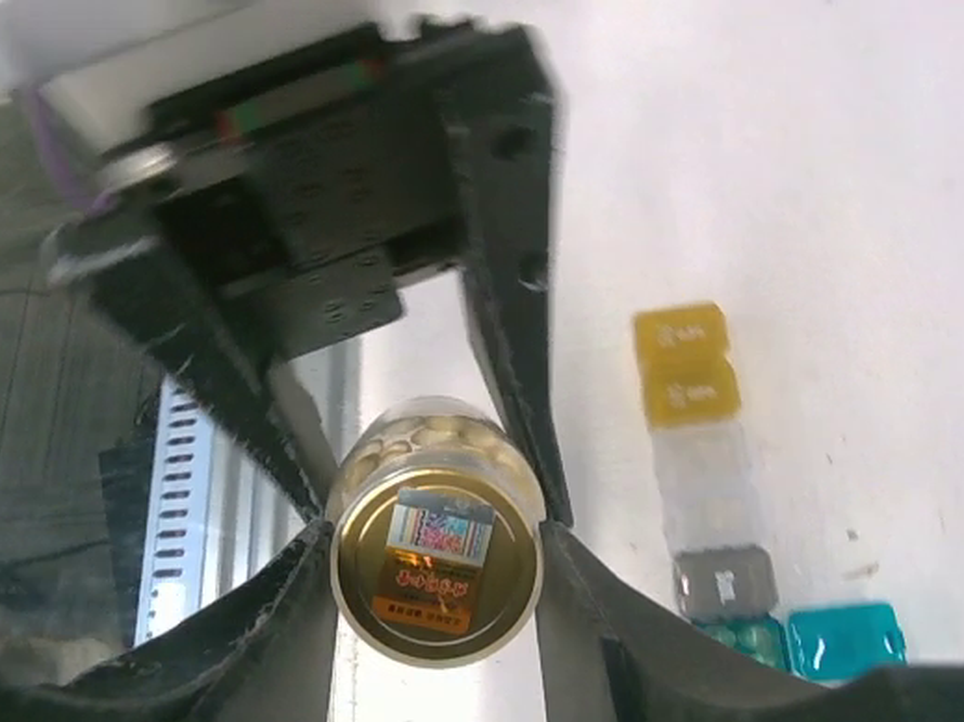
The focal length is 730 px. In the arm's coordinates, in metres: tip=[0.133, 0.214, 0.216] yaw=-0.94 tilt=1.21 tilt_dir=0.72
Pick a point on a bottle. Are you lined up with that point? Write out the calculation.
Bottle: at (437, 511)
Going straight down, the gripper lands at: (439, 536)
Error right in the image ~ 0.004 m
Error up in the image ~ 0.001 m
Image right, in the arm's axes = (cos(yaw), sin(yaw)) = (cos(-0.94), sin(-0.94)) = (0.590, -0.808)
Image up, in the arm's axes = (-sin(yaw), cos(yaw)) = (0.808, 0.590)
Move = error right * image right + error up * image up = 0.004 * (0.590, -0.808) + 0.001 * (0.808, 0.590) = (0.003, -0.003) m
New position = tip + move = (0.133, 0.214) + (0.003, -0.003) = (0.136, 0.211) m
Length of the move = sqrt(0.003**2 + (-0.003)**2) = 0.004 m
Lined up (within 0.02 m)? 0.004 < 0.02, so yes
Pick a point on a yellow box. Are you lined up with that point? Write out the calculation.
Yellow box: at (693, 390)
Going straight down, the gripper lands at: (439, 536)
Error right in the image ~ 0.073 m
Error up in the image ~ 0.098 m
Image right, in the arm's axes = (cos(yaw), sin(yaw)) = (cos(-0.94), sin(-0.94)) = (0.590, -0.808)
Image up, in the arm's axes = (-sin(yaw), cos(yaw)) = (0.808, 0.590)
Move = error right * image right + error up * image up = 0.073 * (0.590, -0.808) + 0.098 * (0.808, 0.590) = (0.122, -0.001) m
New position = tip + move = (0.133, 0.214) + (0.122, -0.001) = (0.255, 0.213) m
Length of the move = sqrt(0.122**2 + (-0.001)**2) = 0.122 m
Lined up (within 0.02 m)? 0.122 >= 0.02, so no
